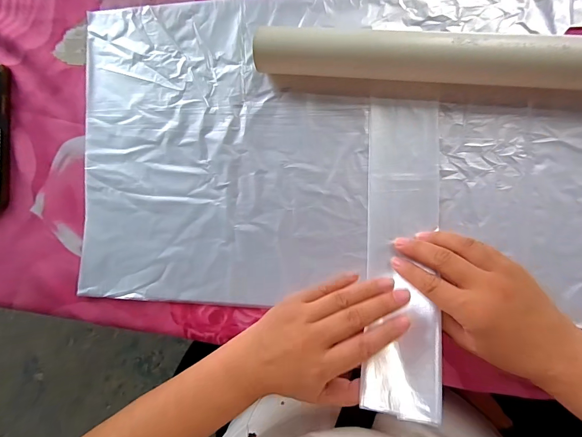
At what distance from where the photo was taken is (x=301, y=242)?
307mm

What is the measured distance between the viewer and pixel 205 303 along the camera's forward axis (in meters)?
0.336

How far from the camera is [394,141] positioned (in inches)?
11.51

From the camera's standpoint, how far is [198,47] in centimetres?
33.1

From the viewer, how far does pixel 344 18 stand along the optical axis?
0.298m

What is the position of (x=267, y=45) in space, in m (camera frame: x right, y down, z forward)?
(-0.020, -0.149, 0.277)

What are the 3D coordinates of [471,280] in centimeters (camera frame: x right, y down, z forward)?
(13.1, 4.5, 23.4)

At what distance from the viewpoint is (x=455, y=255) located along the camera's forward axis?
0.809ft

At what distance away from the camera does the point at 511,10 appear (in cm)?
27.1

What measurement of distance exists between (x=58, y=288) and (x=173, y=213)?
15.3 centimetres

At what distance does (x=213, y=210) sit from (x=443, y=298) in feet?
0.725

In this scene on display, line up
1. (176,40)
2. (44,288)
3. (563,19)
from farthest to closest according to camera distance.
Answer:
(44,288) → (176,40) → (563,19)

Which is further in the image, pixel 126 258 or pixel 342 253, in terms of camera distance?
pixel 126 258

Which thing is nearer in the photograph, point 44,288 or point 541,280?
point 541,280

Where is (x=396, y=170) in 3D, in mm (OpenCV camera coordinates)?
(97, -44, 292)

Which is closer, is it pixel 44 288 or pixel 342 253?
pixel 342 253

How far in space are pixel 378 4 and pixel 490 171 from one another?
0.184 m

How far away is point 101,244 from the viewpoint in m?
0.356

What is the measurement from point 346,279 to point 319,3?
0.259 metres

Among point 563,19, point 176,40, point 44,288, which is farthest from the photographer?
point 44,288

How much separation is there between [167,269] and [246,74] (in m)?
0.213

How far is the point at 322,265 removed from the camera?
30.0 centimetres

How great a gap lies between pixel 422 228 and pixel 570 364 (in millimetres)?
135
